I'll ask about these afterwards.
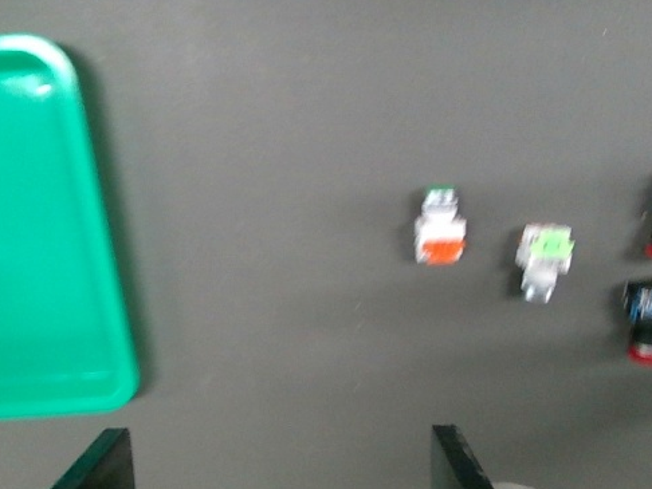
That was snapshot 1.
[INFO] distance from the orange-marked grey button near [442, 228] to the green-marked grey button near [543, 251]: 9.2 centimeters.
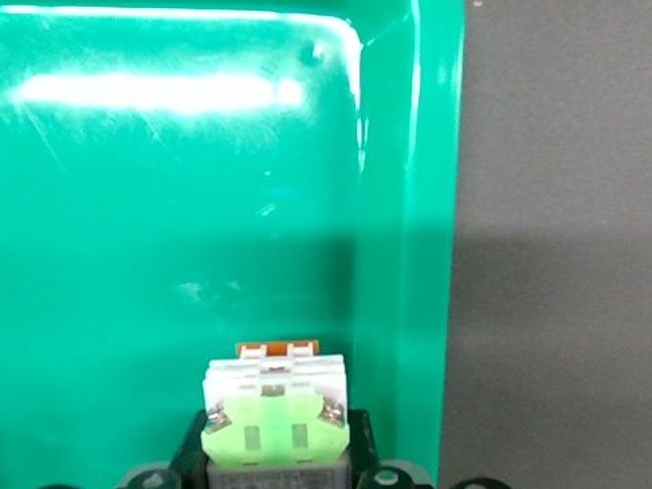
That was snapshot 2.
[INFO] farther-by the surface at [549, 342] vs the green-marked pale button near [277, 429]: 5.0 centimeters.
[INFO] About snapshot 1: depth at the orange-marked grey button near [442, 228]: 44.5 centimeters.
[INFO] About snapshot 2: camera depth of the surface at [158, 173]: 16.8 centimeters.
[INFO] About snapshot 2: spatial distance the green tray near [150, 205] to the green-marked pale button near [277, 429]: 8.4 centimeters.
